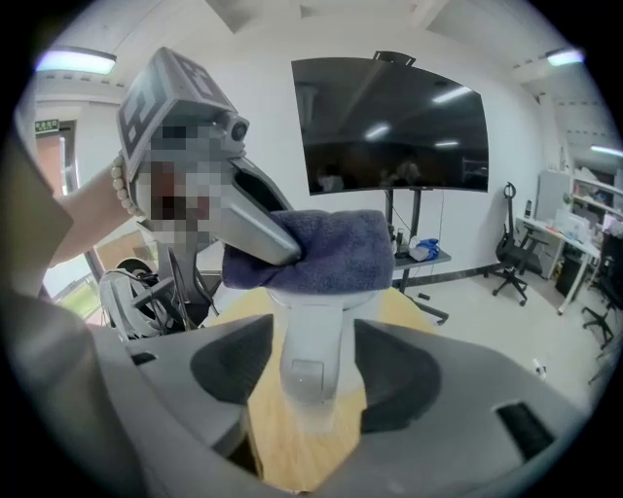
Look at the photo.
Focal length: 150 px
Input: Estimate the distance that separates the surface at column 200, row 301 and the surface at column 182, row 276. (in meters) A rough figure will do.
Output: Looks like 0.19 meters.
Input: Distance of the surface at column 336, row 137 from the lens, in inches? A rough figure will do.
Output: Close to 22 inches.
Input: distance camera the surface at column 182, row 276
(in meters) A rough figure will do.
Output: It's about 0.71 meters away.
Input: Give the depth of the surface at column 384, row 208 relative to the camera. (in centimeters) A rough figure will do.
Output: About 106 centimeters.
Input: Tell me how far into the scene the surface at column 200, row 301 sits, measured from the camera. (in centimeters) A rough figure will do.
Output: The depth is 75 centimeters.
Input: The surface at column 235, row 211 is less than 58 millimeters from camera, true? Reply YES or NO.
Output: NO
